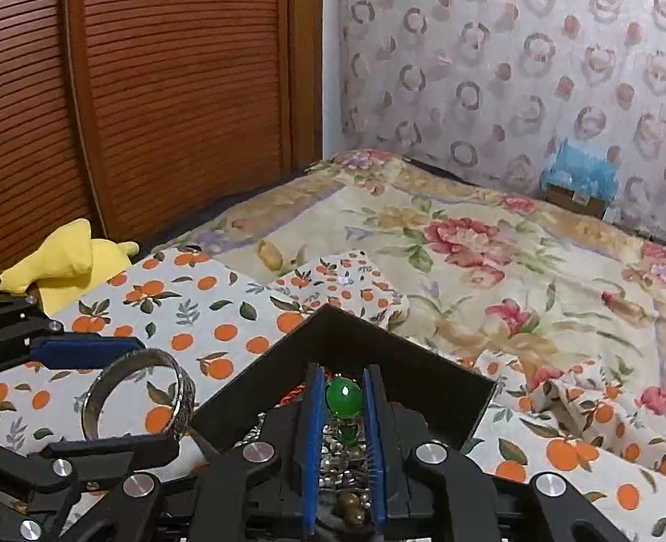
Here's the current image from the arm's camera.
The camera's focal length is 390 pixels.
nearest to cam (the spot at (390, 495)|the spot at (268, 354)): the spot at (390, 495)
nearest to cam (the spot at (79, 432)|the spot at (288, 155)): the spot at (79, 432)
nearest to cam (the spot at (382, 170)|the spot at (607, 243)): the spot at (607, 243)
the spot at (630, 208) depth (from camera): 147.7 centimetres
